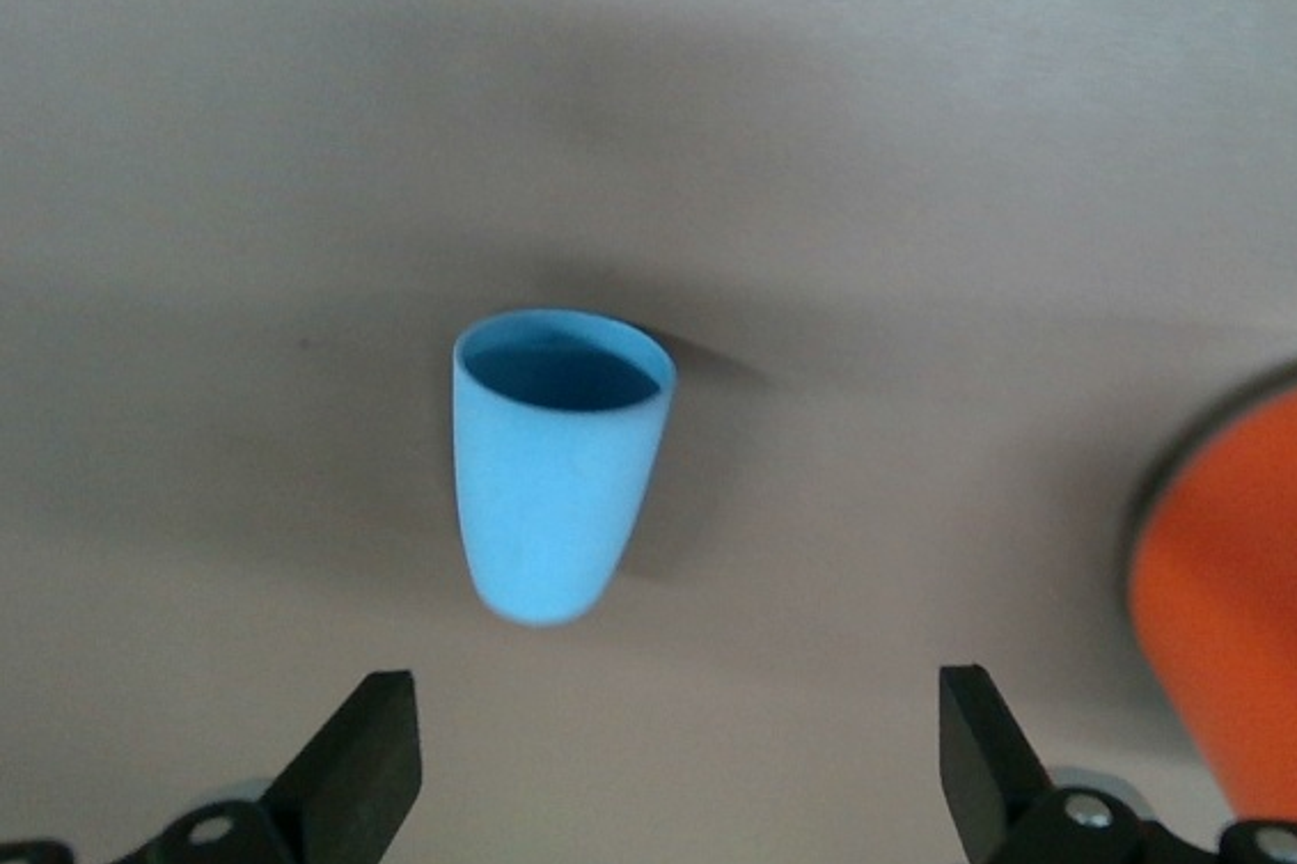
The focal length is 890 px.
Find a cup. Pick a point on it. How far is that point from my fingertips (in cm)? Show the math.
Where the fingertips would meet: pixel (680, 684), depth ≈ 16.4 cm
Cup: pixel (553, 473), depth ≈ 29.8 cm
Forward = object depth - fingertip depth = 29.8 - 16.4 = 13.4 cm
Right of the fingertips ≈ -5.1 cm
Down from the fingertips ≈ -2.2 cm
Distance = sqrt(forward^2 + right^2 + down^2) = sqrt(13.4^2 + (-5.1)^2 + (-2.2)^2) = 14.5 cm
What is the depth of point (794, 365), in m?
0.348
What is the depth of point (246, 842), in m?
0.102
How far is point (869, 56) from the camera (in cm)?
30.2
